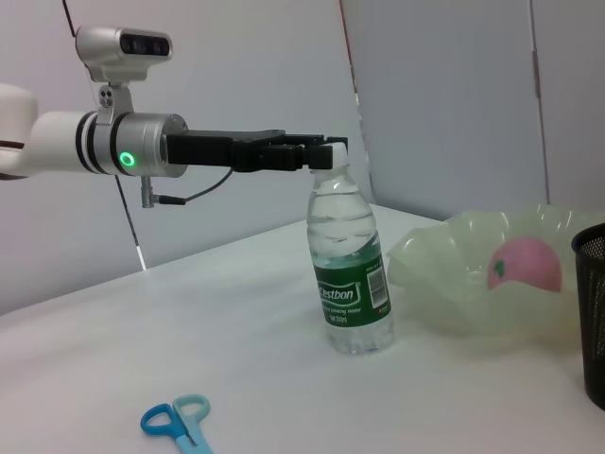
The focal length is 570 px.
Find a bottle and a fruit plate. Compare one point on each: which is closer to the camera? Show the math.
Bottle: at (341, 231), depth ≈ 45.6 cm
Fruit plate: at (440, 262), depth ≈ 58.7 cm
Comparison: 45.6 < 58.7
Closer to the camera: bottle
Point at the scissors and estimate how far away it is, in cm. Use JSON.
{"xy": [183, 426], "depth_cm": 42.7}
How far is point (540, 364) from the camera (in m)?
0.428
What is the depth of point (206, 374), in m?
0.510
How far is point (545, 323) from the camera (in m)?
0.441
